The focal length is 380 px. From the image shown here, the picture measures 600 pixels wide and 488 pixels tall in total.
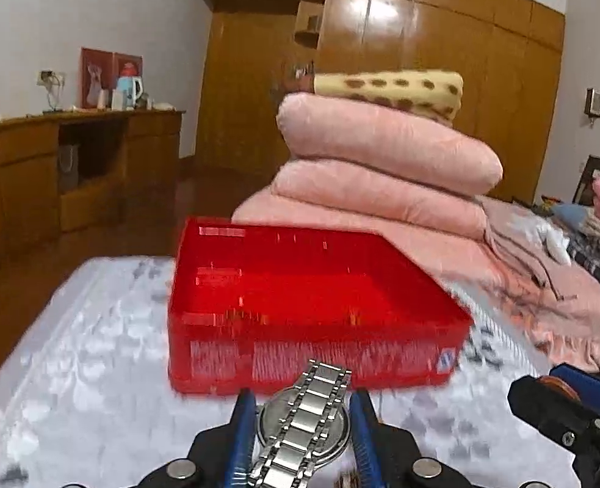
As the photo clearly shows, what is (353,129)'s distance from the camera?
0.973m

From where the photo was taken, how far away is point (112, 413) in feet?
0.717

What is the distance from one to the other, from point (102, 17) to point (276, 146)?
2.251 meters

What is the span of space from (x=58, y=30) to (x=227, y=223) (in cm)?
229.6

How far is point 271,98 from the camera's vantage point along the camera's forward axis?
11.706 ft

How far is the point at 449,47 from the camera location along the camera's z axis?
2900mm

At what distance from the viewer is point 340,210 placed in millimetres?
1052

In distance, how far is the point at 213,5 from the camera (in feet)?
11.576

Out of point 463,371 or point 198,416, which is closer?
point 198,416

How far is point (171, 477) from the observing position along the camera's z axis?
2.53 inches

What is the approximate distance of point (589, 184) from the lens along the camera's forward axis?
2.169m

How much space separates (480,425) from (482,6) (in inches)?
148.63

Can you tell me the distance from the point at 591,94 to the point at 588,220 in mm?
1967

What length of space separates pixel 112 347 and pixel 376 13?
352.7 centimetres

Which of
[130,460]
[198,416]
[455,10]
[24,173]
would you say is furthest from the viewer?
[455,10]

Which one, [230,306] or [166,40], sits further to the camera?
[166,40]

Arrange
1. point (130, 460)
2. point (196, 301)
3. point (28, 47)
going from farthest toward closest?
point (28, 47)
point (196, 301)
point (130, 460)

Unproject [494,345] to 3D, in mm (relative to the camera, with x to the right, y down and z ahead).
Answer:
(228, 112, 384)

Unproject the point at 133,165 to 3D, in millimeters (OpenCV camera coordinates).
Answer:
(-1063, -538, 2234)

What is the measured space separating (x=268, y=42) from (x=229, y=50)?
43.8 cm

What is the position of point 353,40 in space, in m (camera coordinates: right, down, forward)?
(0.470, -1.867, 3.026)

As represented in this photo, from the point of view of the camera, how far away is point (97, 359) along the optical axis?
26.8cm

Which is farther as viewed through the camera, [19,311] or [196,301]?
[19,311]
